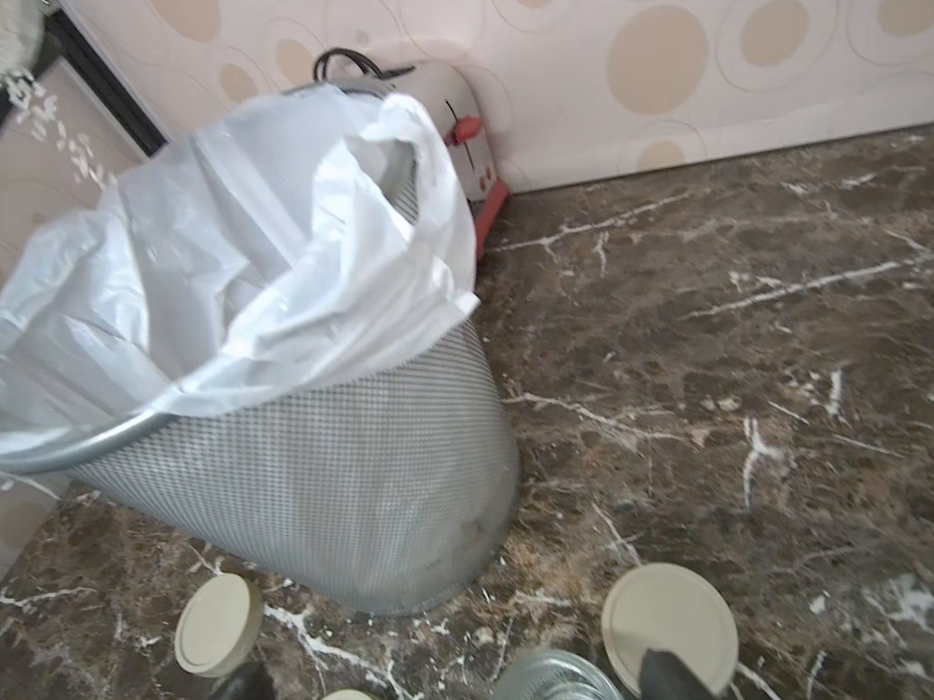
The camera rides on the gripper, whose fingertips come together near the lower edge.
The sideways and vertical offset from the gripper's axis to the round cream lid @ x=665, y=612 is 131 millimetres right and 169 millimetres down.
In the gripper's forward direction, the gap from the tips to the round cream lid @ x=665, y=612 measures 166 millimetres.
